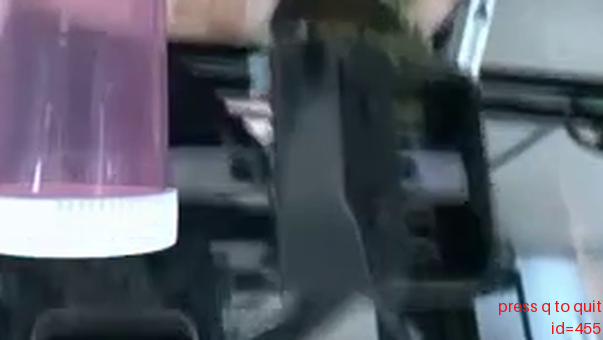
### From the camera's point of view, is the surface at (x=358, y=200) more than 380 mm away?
no

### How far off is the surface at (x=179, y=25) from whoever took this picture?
approximately 579 mm

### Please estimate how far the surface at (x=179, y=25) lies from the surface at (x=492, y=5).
approximately 243 mm

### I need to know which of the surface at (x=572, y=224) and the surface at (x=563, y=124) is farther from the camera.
the surface at (x=572, y=224)

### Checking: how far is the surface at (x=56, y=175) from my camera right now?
approximately 82 mm

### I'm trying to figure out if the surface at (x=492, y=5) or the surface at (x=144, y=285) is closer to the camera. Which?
the surface at (x=144, y=285)

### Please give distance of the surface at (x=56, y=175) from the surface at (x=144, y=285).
approximately 103 mm

